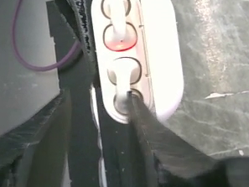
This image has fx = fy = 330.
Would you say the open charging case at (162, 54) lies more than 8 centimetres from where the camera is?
Yes.
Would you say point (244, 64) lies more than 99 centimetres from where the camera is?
No.
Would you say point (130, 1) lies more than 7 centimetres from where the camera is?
Yes.
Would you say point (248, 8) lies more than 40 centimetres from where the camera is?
Yes.
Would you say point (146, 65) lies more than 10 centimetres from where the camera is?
Yes.
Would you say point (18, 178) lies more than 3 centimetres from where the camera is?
Yes.
